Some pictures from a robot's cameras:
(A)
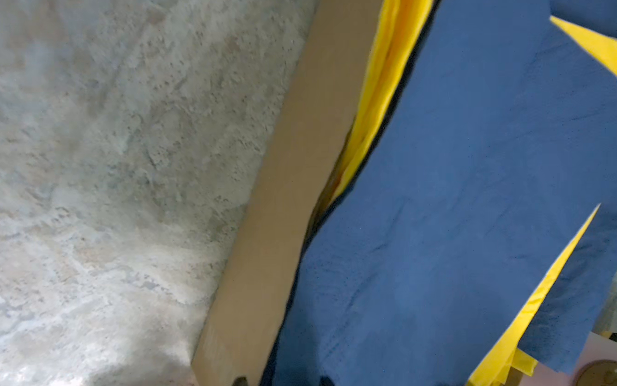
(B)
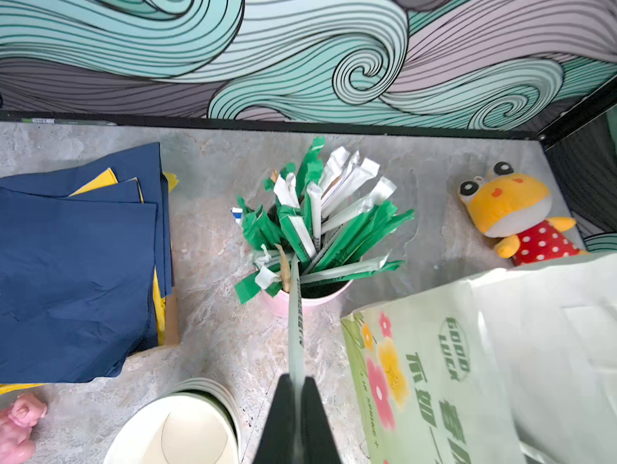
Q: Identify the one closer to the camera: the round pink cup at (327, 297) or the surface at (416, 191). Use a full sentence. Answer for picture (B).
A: Between the surface at (416, 191) and the round pink cup at (327, 297), the nearer to the camera turns out to be the round pink cup at (327, 297).
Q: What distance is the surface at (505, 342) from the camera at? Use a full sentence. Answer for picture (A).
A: Relative to the camera, the surface at (505, 342) sits at a depth of 19.7 cm.
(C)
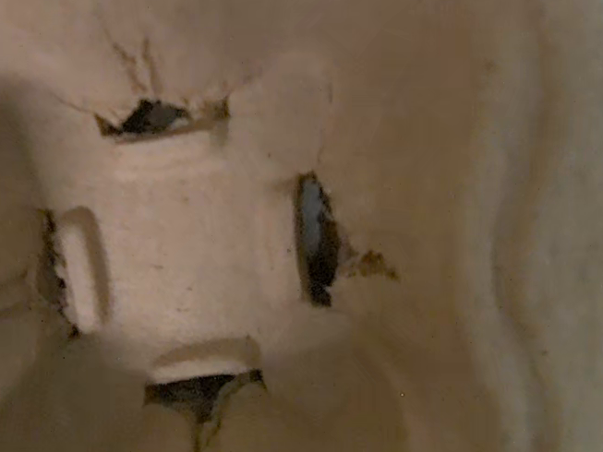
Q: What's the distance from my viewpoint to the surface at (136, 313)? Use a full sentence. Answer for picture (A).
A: The surface at (136, 313) sits 11.5 cm from the camera.
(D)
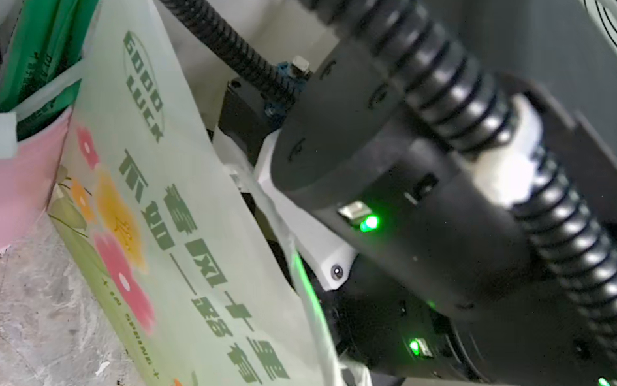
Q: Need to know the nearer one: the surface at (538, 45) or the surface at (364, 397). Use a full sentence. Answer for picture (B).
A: In the comparison between the surface at (538, 45) and the surface at (364, 397), the closer to the camera is the surface at (364, 397).
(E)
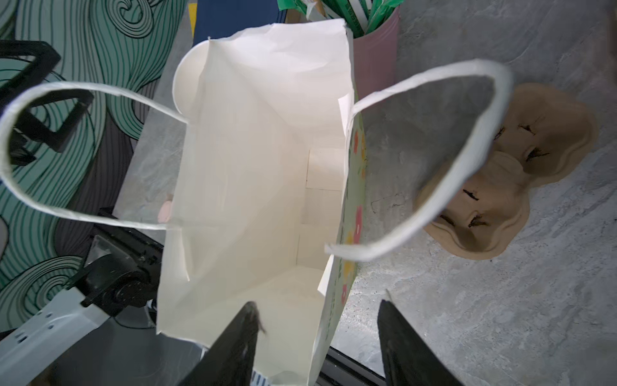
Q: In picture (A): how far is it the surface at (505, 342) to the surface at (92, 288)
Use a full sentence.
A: In the real scene, the surface at (505, 342) and the surface at (92, 288) are separated by 22.7 cm, point to point.
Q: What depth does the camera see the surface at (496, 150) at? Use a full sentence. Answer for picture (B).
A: The estimated depth of the surface at (496, 150) from the camera is 56.7 cm.
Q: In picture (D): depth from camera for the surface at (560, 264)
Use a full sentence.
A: The camera is separated from the surface at (560, 264) by 6.7 cm.
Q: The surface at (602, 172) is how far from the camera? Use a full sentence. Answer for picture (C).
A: The distance from the camera to the surface at (602, 172) is 7.1 cm.
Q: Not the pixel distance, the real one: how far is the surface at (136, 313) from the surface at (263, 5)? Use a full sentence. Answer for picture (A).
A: A string stretched from the surface at (136, 313) to the surface at (263, 5) would measure 12.5 cm.
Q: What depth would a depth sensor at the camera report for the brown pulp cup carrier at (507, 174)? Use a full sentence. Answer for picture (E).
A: The range from the camera to the brown pulp cup carrier at (507, 174) is 25.6 cm.
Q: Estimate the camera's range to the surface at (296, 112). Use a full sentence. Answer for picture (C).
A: The range from the camera to the surface at (296, 112) is 10.0 cm.
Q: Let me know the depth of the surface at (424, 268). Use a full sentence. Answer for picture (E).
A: The scene depth at the surface at (424, 268) is 33.8 cm.
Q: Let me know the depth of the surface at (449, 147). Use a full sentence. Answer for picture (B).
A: The camera sees the surface at (449, 147) at a depth of 54.6 cm.
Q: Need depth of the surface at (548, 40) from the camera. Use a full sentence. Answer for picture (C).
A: From where the picture was taken, the surface at (548, 40) is about 6.9 cm away.
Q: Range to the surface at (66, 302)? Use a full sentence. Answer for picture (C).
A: From the lens, the surface at (66, 302) is about 10.7 cm away.
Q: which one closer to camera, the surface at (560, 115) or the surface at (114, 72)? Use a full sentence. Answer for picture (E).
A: Comparing the surface at (560, 115) with the surface at (114, 72), the nearer to the camera is the surface at (560, 115).
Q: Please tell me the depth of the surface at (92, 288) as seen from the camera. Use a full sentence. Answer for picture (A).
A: The depth of the surface at (92, 288) is 10.5 cm.
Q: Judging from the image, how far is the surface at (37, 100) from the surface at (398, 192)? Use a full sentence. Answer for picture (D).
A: distance from the surface at (37, 100) to the surface at (398, 192) is roughly 20.9 cm
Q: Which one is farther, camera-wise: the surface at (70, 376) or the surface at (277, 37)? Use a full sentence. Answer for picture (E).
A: Comparing the surface at (70, 376) with the surface at (277, 37), the object at greater depth is the surface at (70, 376).
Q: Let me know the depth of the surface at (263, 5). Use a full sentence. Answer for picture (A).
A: The camera sees the surface at (263, 5) at a depth of 12.8 cm.
